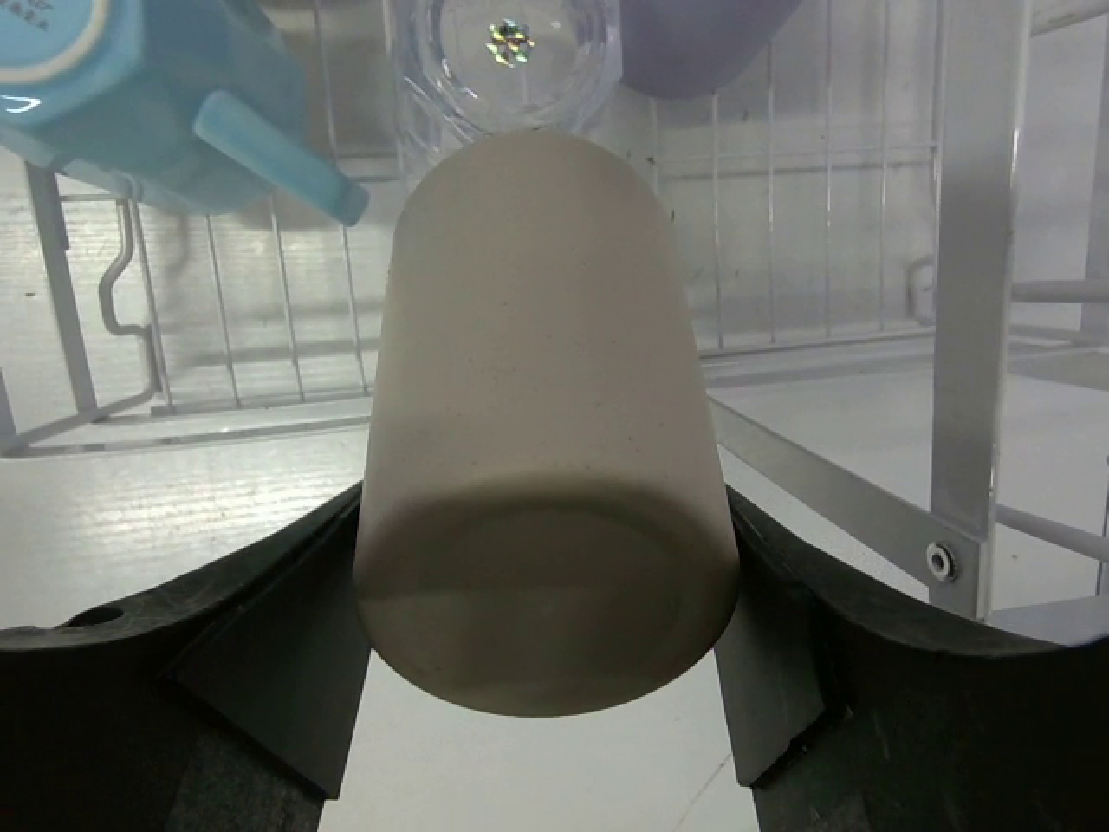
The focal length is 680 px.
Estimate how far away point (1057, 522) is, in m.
0.403
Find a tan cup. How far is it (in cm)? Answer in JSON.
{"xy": [548, 564], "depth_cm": 9.8}
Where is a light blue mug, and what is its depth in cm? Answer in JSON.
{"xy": [163, 103], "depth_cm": 17.5}
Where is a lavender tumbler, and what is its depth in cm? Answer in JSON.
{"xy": [687, 47], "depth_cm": 23.8}
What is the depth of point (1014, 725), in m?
0.047
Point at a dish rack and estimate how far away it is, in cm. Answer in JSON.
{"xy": [156, 330], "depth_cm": 31.2}
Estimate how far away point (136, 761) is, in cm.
6.7
